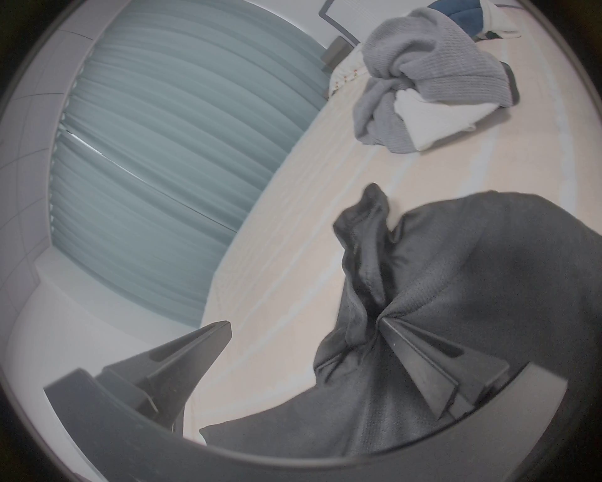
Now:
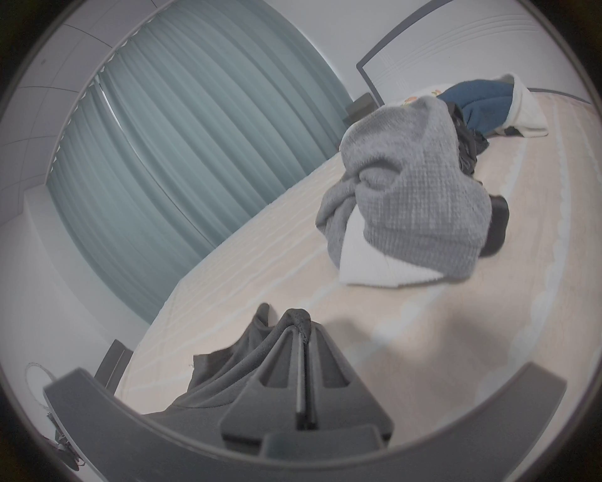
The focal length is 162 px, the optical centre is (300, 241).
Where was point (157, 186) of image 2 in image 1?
[162, 194]
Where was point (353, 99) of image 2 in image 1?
[325, 47]
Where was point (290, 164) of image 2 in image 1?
[286, 128]
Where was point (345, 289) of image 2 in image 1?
[421, 158]
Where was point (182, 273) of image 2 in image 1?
[213, 268]
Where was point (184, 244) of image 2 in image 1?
[207, 240]
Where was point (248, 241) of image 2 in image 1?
[275, 202]
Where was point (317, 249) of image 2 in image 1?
[367, 154]
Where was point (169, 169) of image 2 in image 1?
[168, 174]
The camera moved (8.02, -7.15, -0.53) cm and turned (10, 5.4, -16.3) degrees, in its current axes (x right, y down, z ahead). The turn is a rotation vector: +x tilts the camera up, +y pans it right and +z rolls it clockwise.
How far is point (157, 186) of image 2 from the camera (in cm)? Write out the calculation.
In image 1: (162, 194)
Lens distortion: too large to triangulate
Estimated depth ≈ 107.5 cm
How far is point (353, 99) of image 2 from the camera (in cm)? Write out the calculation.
In image 1: (325, 47)
Lens distortion: too large to triangulate
Estimated depth ≈ 110.5 cm
